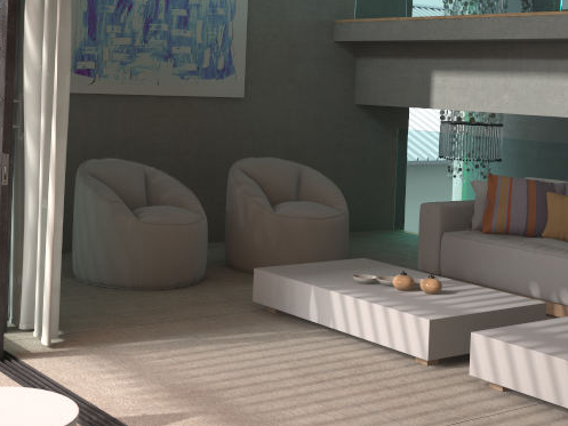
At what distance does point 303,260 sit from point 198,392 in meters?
2.75

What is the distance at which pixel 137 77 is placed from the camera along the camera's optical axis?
7.94m

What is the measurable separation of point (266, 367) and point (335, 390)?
0.44 metres

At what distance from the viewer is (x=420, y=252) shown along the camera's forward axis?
23.7 ft

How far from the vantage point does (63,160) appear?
16.9 feet

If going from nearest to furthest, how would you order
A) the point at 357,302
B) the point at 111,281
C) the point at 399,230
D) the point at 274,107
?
1. the point at 357,302
2. the point at 111,281
3. the point at 274,107
4. the point at 399,230

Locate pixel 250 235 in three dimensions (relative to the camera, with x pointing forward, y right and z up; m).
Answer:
(7.29, -0.24, -0.16)

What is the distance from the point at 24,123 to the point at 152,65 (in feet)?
9.35

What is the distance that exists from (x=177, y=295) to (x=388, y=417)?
7.91 ft

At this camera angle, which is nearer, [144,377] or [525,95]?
[144,377]

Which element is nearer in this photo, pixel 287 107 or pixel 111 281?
pixel 111 281

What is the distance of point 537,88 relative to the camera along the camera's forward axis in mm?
7829

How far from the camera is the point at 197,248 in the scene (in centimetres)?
679

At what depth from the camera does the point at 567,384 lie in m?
4.49

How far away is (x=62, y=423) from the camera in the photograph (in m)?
2.99

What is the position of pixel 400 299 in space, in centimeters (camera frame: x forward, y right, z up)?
(553, 62, -45)

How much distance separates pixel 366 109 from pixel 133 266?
3.72 m

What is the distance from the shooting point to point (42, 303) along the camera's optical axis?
5.28 metres

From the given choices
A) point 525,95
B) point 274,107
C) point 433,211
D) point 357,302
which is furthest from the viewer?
point 274,107

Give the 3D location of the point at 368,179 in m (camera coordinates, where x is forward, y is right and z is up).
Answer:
(9.67, 0.80, 0.32)

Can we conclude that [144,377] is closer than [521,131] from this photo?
Yes

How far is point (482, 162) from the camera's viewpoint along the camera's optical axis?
8.96 metres

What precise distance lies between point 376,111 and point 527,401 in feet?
17.1
